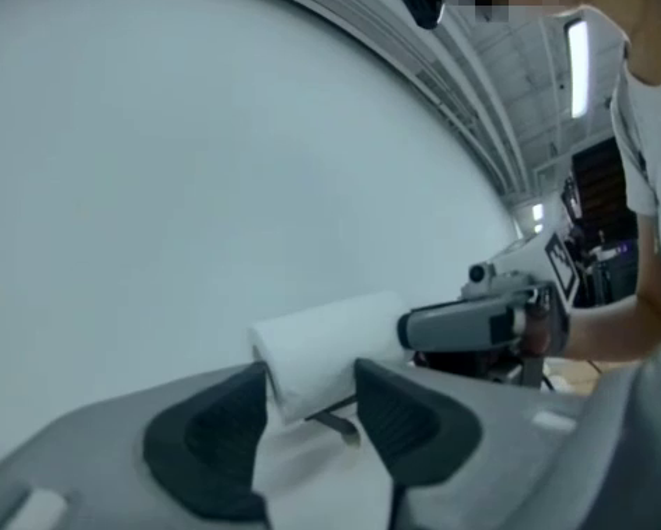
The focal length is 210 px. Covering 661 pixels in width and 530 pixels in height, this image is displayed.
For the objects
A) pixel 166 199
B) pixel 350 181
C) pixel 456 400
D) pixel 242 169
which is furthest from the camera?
pixel 350 181

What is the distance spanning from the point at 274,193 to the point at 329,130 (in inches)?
10.84

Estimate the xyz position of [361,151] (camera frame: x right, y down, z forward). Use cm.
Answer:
(8.8, -30.1, 52.4)

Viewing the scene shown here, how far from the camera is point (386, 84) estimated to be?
90.7 centimetres

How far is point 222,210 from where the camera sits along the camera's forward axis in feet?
0.837

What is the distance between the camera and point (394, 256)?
0.483 meters

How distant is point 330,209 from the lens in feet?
1.275

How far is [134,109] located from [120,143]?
2.99 inches

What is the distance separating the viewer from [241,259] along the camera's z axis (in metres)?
0.256

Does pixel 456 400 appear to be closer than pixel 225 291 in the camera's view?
Yes

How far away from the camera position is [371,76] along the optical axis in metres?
0.824

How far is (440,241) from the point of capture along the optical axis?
0.675 metres

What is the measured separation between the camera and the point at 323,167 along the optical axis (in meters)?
0.411

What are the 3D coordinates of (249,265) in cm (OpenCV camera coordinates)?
(-10.6, 0.0, 26.2)

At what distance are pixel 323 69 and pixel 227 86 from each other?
452 mm

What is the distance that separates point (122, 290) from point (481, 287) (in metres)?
0.372

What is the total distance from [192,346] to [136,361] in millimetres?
63

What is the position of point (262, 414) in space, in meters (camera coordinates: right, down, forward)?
(-0.034, 0.080, 0.095)

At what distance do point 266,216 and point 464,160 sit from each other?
1.782 m

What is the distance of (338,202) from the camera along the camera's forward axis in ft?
1.346

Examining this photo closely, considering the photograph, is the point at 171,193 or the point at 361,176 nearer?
the point at 171,193

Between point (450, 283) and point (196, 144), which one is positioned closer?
point (196, 144)

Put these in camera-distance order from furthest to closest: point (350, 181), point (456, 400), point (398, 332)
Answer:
1. point (350, 181)
2. point (398, 332)
3. point (456, 400)
